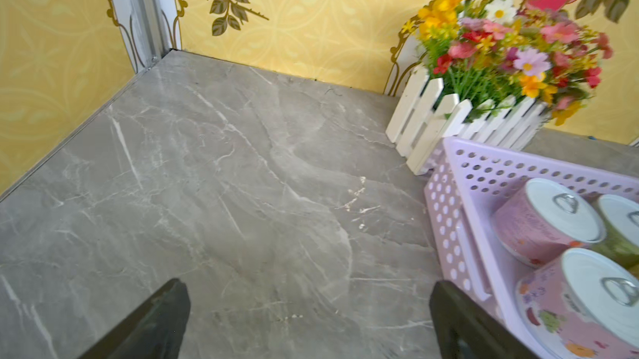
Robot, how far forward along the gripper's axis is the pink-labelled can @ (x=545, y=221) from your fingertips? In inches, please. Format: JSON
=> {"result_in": 5.7}
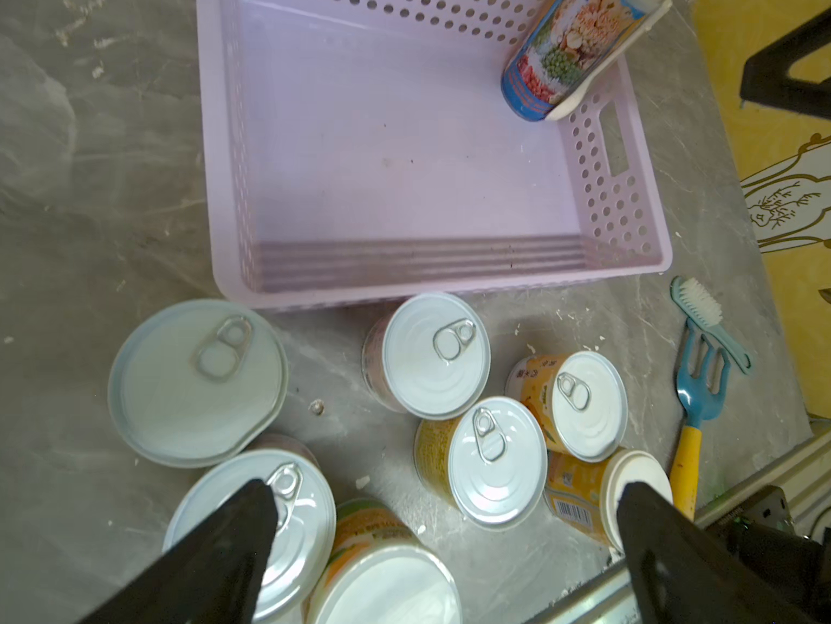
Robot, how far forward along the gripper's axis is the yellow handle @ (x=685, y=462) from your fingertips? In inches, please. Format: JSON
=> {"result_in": 7.7}
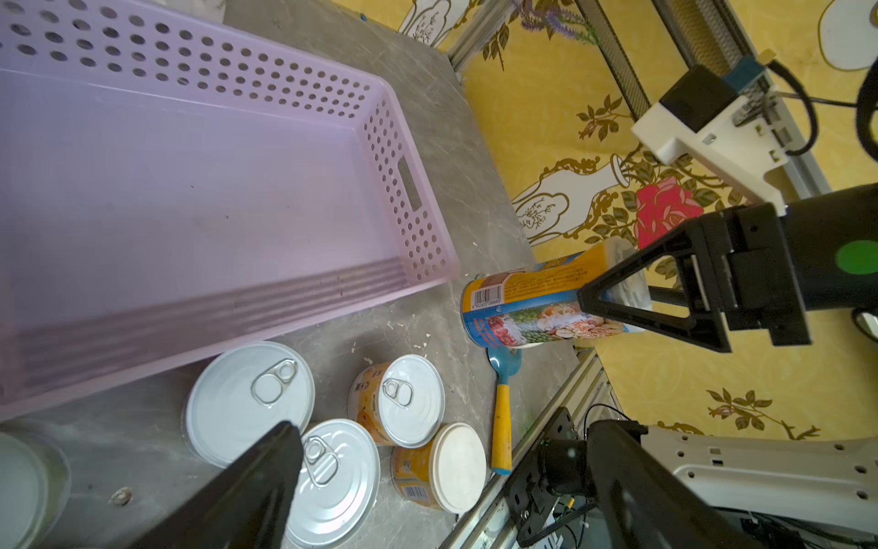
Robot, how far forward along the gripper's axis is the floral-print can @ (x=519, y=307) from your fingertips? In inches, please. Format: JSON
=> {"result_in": 5.7}
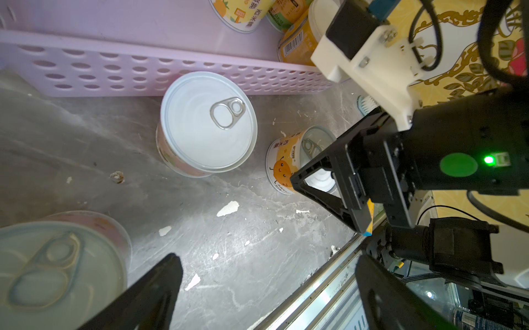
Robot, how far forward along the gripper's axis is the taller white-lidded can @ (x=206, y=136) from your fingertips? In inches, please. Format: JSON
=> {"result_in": 2.8}
